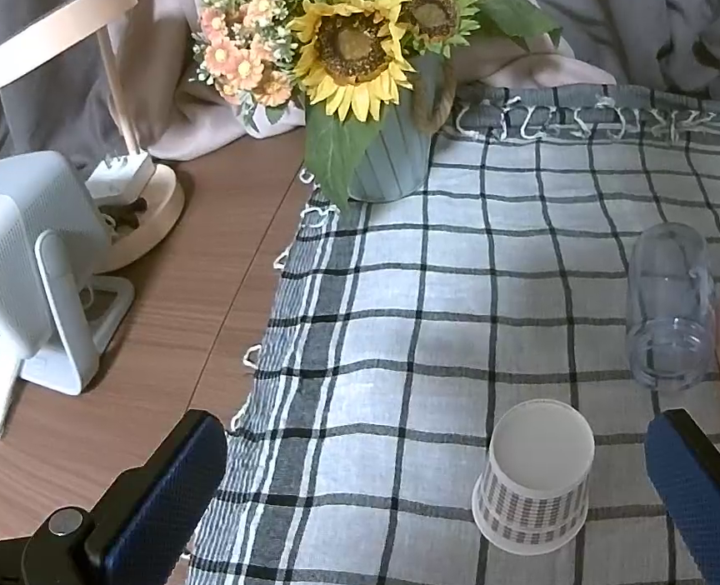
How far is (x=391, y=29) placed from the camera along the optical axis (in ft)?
1.025

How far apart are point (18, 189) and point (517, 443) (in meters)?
0.411

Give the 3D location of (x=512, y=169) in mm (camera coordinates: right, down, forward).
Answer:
(164, -133, 526)

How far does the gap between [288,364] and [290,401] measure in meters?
0.033

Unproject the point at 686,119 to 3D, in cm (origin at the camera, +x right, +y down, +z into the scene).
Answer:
(38.8, -20.9, 50.1)

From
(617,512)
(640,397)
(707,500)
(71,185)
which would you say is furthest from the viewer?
(71,185)

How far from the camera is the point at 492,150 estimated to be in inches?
21.88

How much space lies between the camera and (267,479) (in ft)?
1.133

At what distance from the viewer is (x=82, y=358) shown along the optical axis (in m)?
0.412

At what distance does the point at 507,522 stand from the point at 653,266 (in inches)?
8.38

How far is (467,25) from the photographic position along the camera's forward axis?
33.0 centimetres

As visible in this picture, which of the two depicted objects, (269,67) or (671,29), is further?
(671,29)

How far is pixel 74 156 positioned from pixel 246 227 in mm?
424

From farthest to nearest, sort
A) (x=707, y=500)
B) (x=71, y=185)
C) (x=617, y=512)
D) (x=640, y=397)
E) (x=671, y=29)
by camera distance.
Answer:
1. (x=671, y=29)
2. (x=71, y=185)
3. (x=640, y=397)
4. (x=617, y=512)
5. (x=707, y=500)

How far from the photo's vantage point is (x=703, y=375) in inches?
12.24

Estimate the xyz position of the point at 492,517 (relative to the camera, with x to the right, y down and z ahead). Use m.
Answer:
(0.071, 0.128, 0.263)

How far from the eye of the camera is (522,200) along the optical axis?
1.600ft

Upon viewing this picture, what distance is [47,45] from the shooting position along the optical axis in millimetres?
357

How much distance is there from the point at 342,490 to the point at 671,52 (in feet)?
1.893

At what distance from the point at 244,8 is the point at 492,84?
1.122 ft

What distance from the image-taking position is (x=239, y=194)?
601 mm

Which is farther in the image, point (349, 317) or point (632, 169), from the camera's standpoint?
point (632, 169)

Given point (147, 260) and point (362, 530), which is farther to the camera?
point (147, 260)
